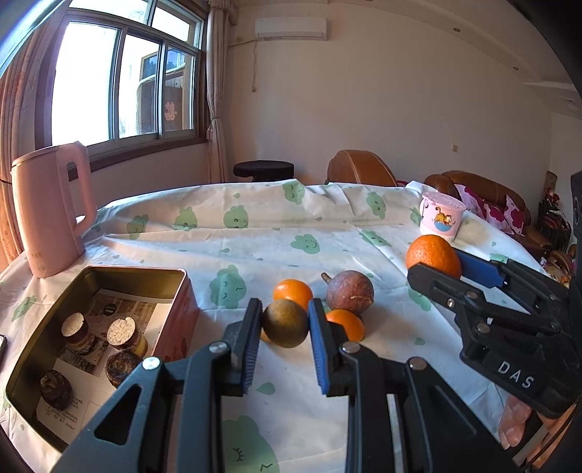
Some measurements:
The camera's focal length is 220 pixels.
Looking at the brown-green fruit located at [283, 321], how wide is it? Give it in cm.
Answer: 2.6
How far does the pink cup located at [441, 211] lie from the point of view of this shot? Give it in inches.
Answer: 13.6
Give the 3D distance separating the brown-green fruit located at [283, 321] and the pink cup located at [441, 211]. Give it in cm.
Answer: 40.1
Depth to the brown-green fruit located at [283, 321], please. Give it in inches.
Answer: 4.2
